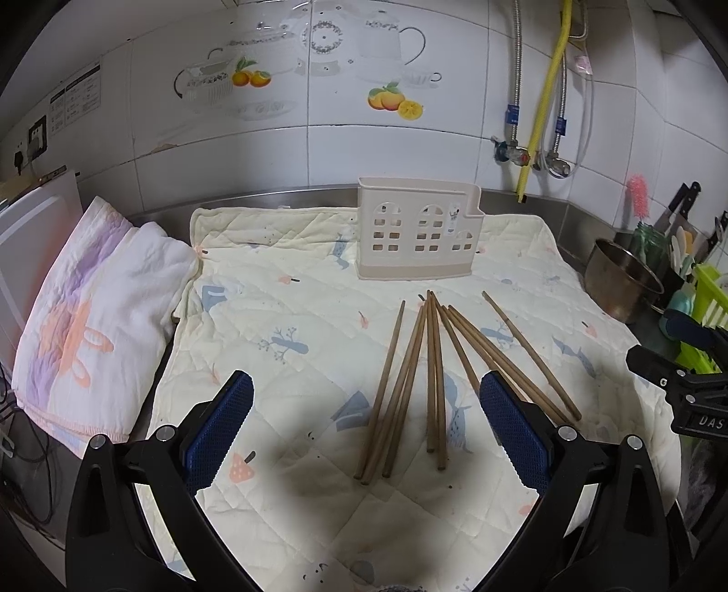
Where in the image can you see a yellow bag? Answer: Yellow bag not visible.
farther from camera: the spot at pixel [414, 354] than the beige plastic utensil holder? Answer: No.
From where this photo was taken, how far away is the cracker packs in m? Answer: Not visible.
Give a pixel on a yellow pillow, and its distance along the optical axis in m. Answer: No yellow pillow in this image.
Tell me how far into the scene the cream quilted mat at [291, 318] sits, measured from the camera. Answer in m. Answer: 0.344 m.
